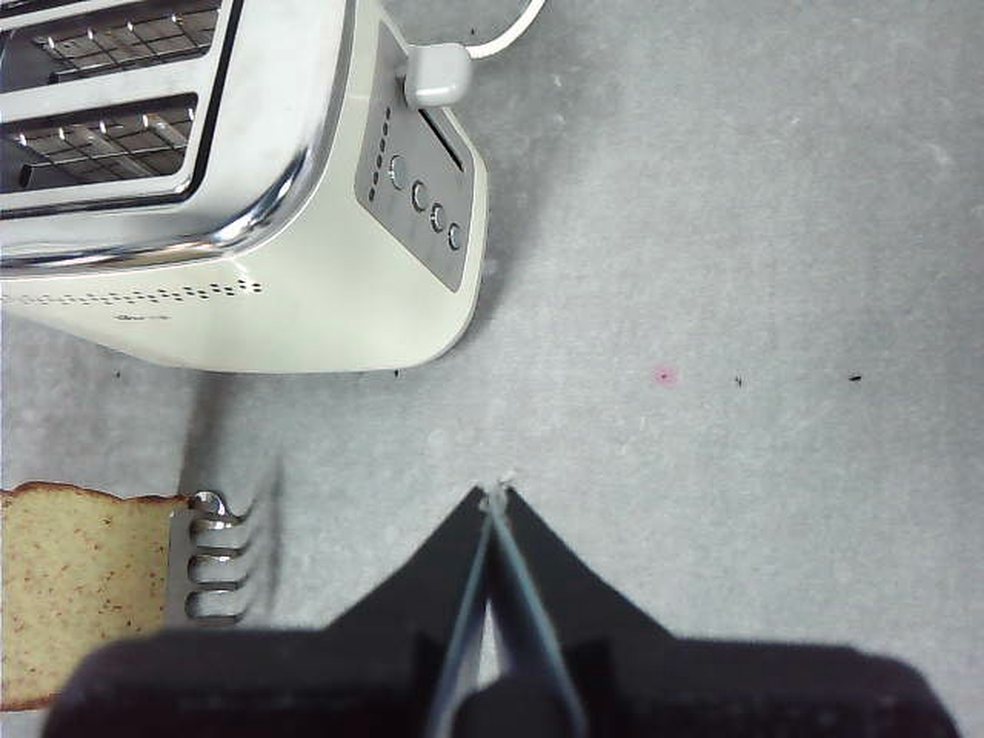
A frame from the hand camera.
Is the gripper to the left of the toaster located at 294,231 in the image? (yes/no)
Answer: no
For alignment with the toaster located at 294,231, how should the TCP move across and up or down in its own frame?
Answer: left 3.0 inches / up 1.1 inches
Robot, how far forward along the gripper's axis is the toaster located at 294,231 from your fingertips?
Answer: 5.4 inches
